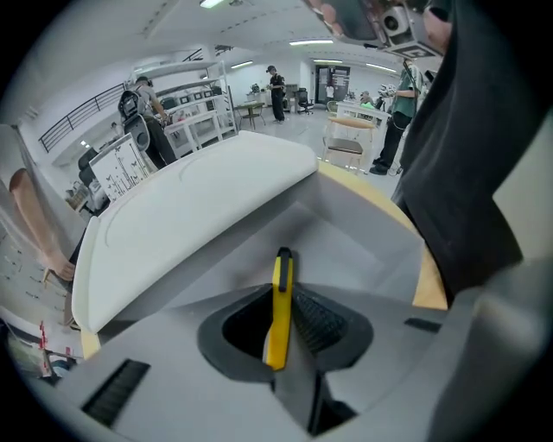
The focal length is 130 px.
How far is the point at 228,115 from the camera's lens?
2.911 m

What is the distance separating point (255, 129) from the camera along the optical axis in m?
3.098

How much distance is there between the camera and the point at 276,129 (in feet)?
10.056

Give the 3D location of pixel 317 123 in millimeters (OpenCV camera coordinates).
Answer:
(1184, -2988, 3347)

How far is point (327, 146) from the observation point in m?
1.089

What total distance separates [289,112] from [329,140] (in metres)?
4.940

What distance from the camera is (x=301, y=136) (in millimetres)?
2624

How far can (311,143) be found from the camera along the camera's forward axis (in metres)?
2.376

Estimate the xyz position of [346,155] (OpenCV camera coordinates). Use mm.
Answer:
(633, -605, 1059)

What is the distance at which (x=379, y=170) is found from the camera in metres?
1.544

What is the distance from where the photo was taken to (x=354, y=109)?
3.379 feet

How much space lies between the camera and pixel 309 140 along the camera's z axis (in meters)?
2.492

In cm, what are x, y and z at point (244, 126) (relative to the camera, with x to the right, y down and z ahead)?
(-101.9, -286.8, 339.1)
